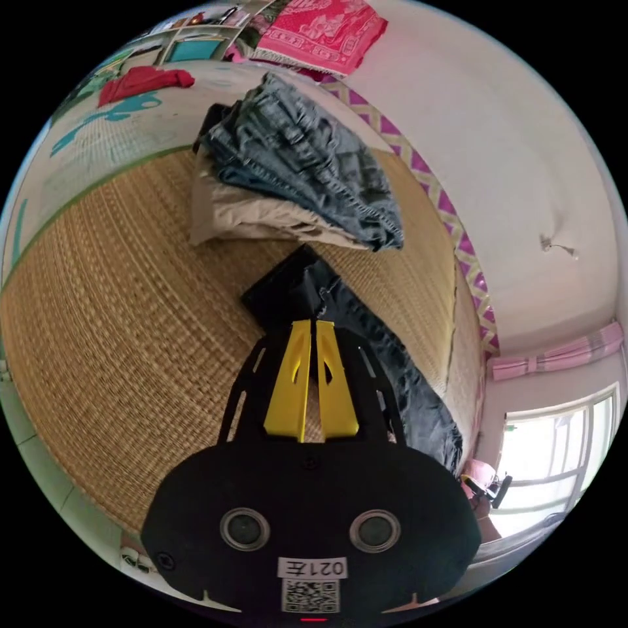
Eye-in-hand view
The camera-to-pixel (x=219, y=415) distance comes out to 18.2cm.
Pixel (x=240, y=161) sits 16.8cm from the camera.
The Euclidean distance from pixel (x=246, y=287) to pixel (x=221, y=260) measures 5.0cm.
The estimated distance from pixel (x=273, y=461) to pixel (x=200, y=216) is 24.7cm.
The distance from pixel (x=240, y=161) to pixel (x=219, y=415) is 30.9cm.
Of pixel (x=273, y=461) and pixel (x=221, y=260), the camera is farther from pixel (x=221, y=260).
